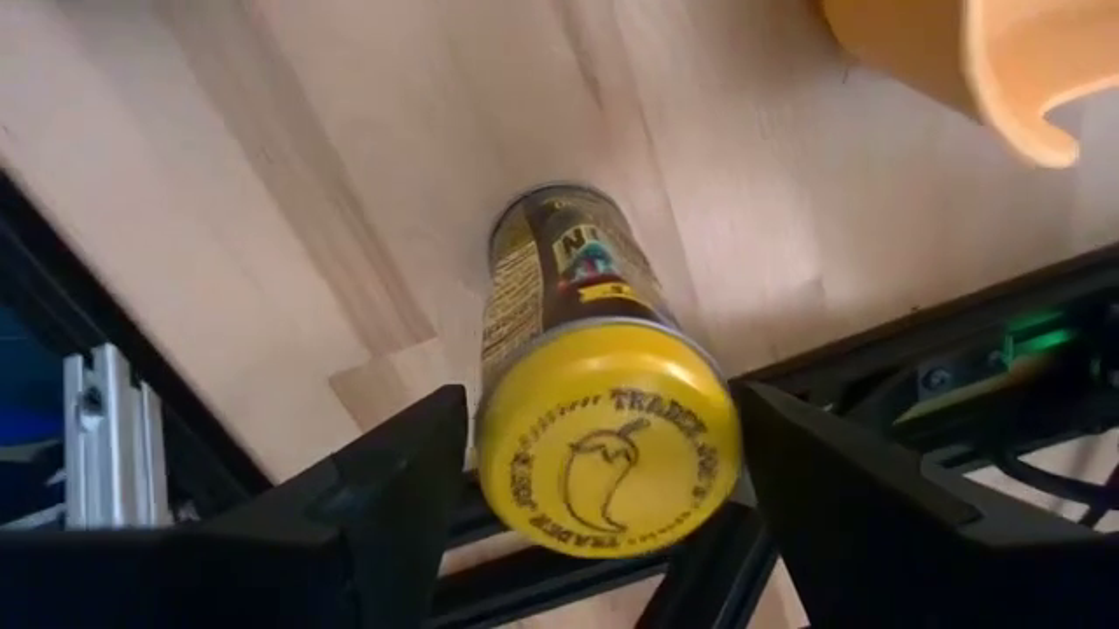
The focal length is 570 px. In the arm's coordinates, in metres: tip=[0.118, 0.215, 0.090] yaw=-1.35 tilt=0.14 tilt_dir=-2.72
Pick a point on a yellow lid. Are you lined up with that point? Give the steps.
Yellow lid: at (602, 463)
Spot straight below the gripper: (611, 409)
Offset right in the image ~ -0.004 m
Offset up in the image ~ 0.001 m
Image right, in the arm's axes = (cos(yaw), sin(yaw)) = (cos(-1.35), sin(-1.35)) = (0.219, -0.976)
Image up, in the arm's axes = (-sin(yaw), cos(yaw)) = (0.976, 0.219)
Move = offset right * image right + offset up * image up = -0.004 * (0.219, -0.976) + 0.001 * (0.976, 0.219) = (0.000, 0.004) m
Goal = tip + move = (0.118, 0.215) + (0.000, 0.004) = (0.118, 0.219) m
Length of the move = sqrt(0.000**2 + 0.004**2) = 0.004 m
Lined up (within 0.02 m)? 0.004 < 0.02, so yes
